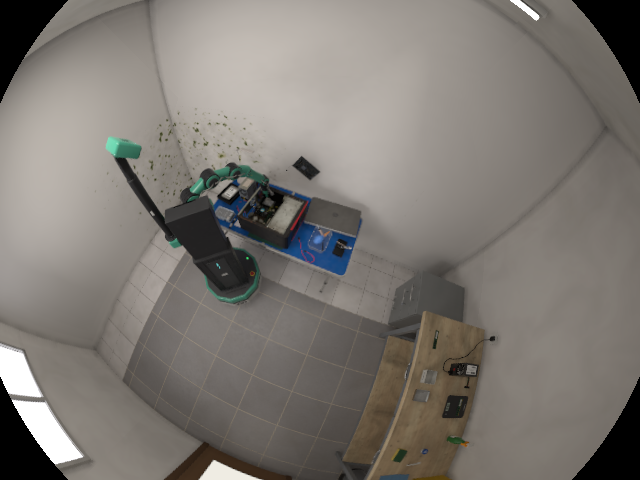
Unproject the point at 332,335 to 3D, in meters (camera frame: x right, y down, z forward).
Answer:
(0.124, 0.944, 1.924)

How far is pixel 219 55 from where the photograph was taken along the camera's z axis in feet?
3.238

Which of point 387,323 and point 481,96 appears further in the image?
point 387,323

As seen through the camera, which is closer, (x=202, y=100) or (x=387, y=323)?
(x=202, y=100)

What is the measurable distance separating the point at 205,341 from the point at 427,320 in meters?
1.965

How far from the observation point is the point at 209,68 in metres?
1.090

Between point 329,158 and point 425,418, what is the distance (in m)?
1.986

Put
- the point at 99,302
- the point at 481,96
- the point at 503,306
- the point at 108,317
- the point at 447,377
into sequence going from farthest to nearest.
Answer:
1. the point at 108,317
2. the point at 99,302
3. the point at 503,306
4. the point at 447,377
5. the point at 481,96

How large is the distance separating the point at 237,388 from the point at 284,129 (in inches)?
90.76

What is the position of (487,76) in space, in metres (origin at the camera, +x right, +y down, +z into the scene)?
(0.901, -0.879, 0.615)

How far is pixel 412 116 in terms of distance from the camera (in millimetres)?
1039

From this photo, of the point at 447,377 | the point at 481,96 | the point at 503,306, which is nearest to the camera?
the point at 481,96

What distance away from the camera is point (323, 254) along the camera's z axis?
5.157 ft

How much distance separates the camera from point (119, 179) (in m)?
1.320

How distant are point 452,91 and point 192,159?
8.749 ft

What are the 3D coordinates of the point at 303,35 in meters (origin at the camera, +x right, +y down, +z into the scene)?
(-0.096, -1.193, 0.805)

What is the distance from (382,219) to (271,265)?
123.8 centimetres

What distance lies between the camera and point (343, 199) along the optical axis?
187.5 cm

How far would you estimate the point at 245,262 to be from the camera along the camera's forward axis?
191.3 cm

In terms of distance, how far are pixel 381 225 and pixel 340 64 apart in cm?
145.3

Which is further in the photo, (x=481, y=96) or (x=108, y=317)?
(x=108, y=317)

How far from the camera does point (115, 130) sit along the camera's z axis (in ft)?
3.407

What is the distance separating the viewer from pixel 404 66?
0.803 meters
